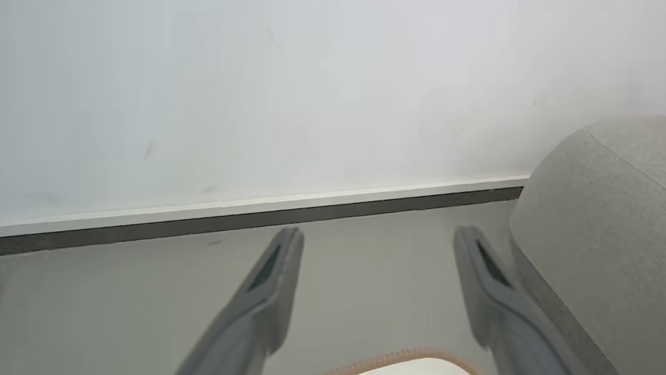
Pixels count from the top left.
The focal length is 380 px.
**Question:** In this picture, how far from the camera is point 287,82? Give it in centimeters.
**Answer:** 62.9 centimeters

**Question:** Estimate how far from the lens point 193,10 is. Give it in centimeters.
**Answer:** 54.3 centimeters

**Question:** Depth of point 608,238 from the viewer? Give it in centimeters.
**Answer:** 45.3 centimeters

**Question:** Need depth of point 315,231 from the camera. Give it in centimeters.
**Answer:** 78.8 centimeters

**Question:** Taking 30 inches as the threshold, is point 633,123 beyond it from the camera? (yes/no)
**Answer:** No

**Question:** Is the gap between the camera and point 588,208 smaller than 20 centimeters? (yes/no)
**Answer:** No

